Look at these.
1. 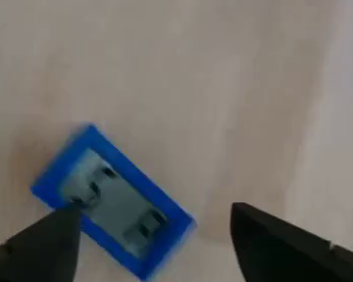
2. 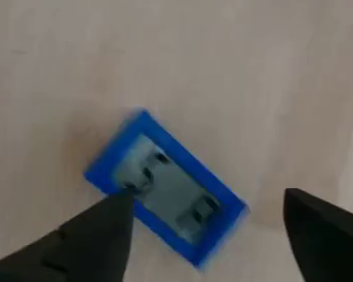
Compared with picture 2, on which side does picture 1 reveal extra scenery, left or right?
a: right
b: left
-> a
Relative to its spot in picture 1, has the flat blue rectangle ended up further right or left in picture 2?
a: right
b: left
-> a
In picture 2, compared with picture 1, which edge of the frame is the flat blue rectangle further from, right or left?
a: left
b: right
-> a
